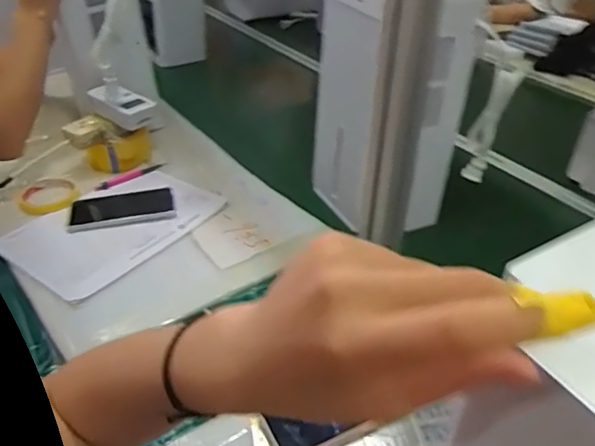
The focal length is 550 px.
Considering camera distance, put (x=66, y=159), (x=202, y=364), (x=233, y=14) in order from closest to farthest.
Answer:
(x=202, y=364) → (x=66, y=159) → (x=233, y=14)

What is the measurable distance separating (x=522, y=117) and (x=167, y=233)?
1.592m

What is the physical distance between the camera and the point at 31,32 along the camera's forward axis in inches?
34.59

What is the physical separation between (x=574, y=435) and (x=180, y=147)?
0.946 metres

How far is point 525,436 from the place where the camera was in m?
0.223

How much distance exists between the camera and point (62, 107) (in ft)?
4.072

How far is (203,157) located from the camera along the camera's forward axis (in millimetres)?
1012

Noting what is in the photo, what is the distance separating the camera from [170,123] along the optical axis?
113.9 cm

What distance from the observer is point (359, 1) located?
0.717m

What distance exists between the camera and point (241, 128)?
1515mm

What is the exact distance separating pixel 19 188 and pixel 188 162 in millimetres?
285

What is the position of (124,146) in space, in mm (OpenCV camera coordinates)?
(-315, -139, 1003)

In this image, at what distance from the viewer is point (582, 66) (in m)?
1.417

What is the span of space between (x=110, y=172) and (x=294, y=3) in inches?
41.55

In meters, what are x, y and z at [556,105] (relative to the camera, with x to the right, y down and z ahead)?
(0.895, -0.404, 1.900)

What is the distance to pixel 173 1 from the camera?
1.470 metres

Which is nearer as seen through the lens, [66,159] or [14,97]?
[14,97]

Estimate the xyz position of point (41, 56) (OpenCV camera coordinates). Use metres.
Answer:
(-0.420, -0.272, 0.901)

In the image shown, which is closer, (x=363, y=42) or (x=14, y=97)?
(x=363, y=42)

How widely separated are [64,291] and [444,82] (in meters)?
0.572

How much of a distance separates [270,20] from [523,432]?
1725 mm

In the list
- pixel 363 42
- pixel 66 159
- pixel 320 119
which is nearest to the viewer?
pixel 363 42

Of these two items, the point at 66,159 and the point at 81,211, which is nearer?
the point at 81,211
